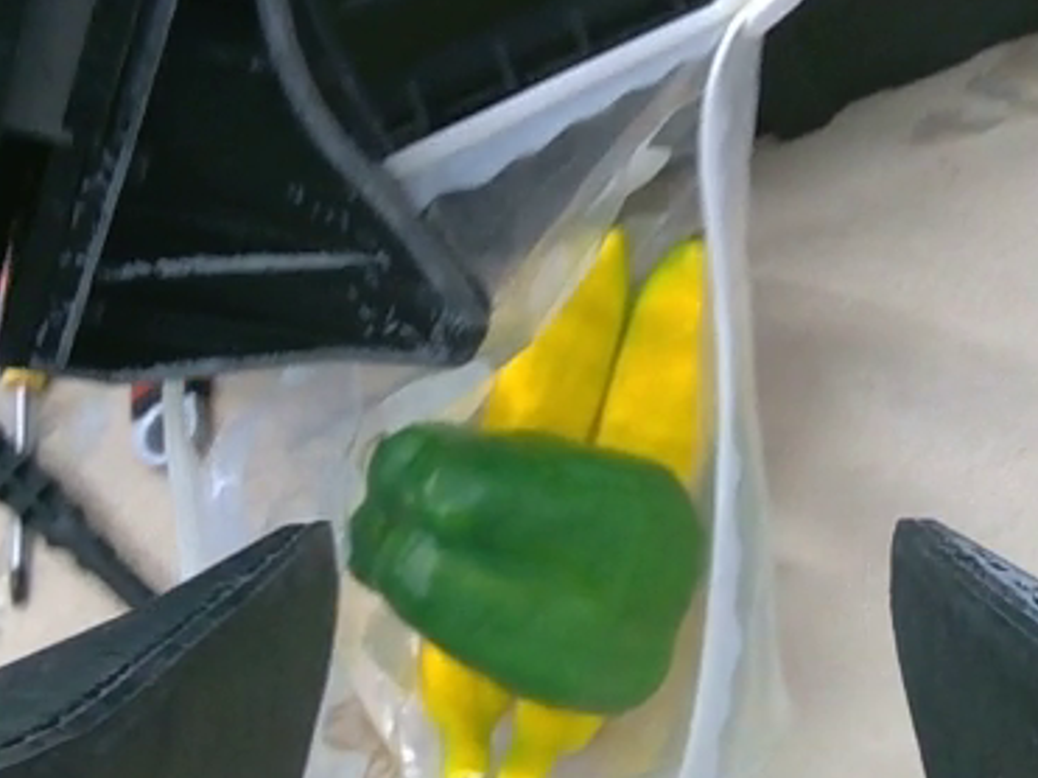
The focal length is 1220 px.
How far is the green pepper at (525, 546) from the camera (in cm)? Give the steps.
Physical span ≈ 6.1 cm
Opposite edges: (491, 678), (555, 437)
Span in the image = √((555 − 491)² + (678 − 437)²) = 249 px
Distance from the camera = focal length × physical span ÷ span in the image = 1220 × 6.1 ÷ 249 = 29.9 cm
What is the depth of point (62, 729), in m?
0.08
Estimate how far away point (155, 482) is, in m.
0.49
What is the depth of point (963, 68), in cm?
44.4
